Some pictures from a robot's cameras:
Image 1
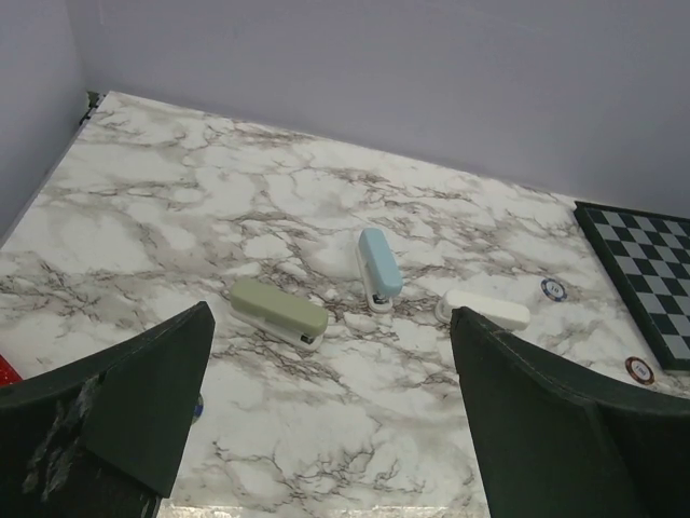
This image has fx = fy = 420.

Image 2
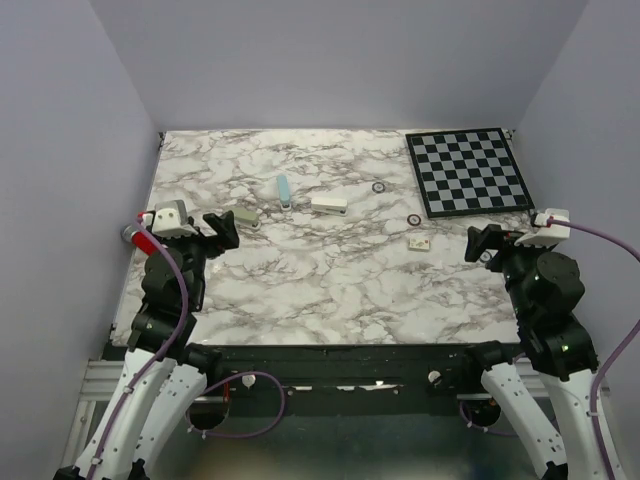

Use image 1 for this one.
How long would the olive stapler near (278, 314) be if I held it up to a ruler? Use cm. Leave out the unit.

10.5

